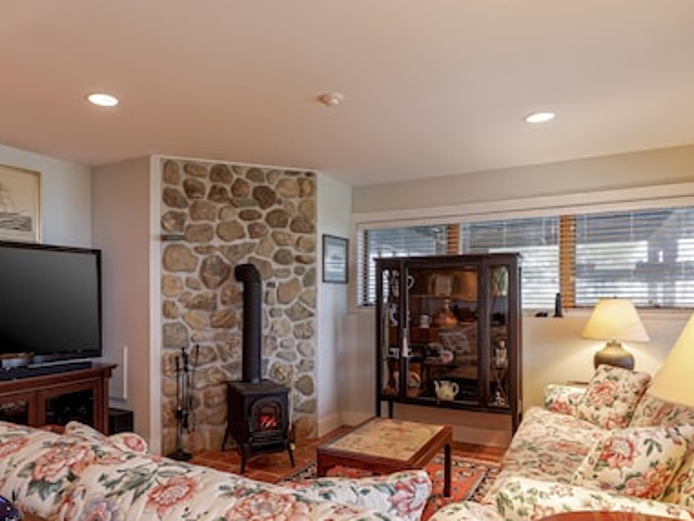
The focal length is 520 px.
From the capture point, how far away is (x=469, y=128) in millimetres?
3492

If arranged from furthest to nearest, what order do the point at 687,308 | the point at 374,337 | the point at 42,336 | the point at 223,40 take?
the point at 374,337
the point at 687,308
the point at 42,336
the point at 223,40

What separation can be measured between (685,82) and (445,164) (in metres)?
1.72

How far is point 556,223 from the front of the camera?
4424 mm

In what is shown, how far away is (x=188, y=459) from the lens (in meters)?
3.62

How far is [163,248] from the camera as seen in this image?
379cm

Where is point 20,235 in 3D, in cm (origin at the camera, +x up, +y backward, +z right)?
(18, -347, -233)

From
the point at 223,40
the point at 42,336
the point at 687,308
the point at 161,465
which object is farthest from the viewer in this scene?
the point at 687,308

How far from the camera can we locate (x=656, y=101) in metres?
3.16

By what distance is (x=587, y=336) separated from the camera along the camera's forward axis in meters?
3.77

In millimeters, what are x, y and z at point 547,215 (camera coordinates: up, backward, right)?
(332, -4415, 1550)

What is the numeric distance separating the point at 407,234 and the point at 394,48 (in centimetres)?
270

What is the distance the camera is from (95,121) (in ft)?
9.97

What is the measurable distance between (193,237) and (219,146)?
0.74 m

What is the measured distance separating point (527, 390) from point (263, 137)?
287cm

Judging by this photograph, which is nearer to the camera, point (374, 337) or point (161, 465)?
point (161, 465)

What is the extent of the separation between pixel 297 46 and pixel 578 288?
3077mm

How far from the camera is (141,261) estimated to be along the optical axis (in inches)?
148

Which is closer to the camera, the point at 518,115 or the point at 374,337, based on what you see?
the point at 518,115

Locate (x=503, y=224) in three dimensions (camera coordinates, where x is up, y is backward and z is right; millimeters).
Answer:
(276, -4594, 1271)

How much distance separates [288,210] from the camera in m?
4.40

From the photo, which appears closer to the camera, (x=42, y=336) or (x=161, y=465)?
(x=161, y=465)

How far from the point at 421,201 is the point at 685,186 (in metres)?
1.86
